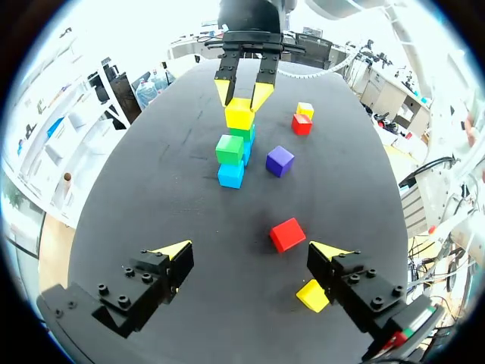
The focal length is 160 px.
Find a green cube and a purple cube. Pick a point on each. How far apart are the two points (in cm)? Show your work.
Green cube: pixel (229, 149), depth: about 19.8 cm
Purple cube: pixel (280, 158), depth: about 22.7 cm
Gap in the image plane: about 7.0 cm
Depth gap = 22.7 - 19.8 = 2.9 cm
Straight-line distance = sqrt(gap in the image plane^2 + depth gap^2) = sqrt(7.0^2 + 2.9^2) = 7.6 cm
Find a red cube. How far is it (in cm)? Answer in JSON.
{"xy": [285, 235], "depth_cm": 17.3}
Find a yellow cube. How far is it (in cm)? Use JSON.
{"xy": [239, 117], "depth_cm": 18.2}
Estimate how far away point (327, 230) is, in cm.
20.2
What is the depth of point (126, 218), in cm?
20.7
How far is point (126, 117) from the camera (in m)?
1.297
